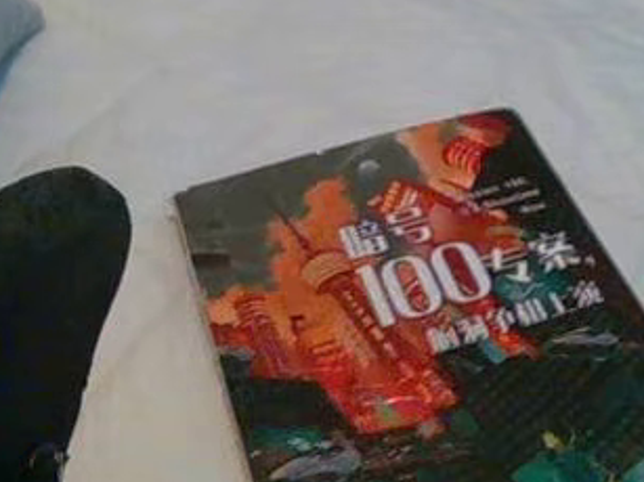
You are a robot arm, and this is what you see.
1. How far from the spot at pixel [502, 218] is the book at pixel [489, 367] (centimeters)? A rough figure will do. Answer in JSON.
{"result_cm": 6}
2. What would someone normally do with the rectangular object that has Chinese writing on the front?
It is normally used for reading.
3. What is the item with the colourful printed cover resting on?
A white cloth-like surface
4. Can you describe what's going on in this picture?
A book with a dark cover, red and orange artwork and large white Chinese characters lies on a pale, sheet-like surface. A black rounded shape comes in from the left edge, and a bit of something bluish-grey shows in the top left corner. The picture is a little blurry.
